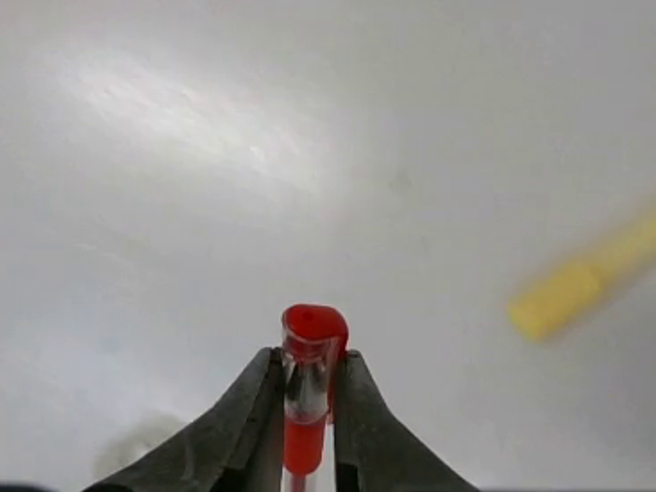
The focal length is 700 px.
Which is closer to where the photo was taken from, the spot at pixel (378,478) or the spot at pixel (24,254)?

the spot at pixel (378,478)

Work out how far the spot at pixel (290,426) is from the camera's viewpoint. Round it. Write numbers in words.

fifteen centimetres

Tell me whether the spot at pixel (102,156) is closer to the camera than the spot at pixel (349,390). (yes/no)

no

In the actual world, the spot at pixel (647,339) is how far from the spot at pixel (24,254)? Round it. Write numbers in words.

thirty-three centimetres

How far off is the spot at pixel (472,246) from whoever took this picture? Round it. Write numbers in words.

thirty-four centimetres

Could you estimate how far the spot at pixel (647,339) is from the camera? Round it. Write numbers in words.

thirty-three centimetres

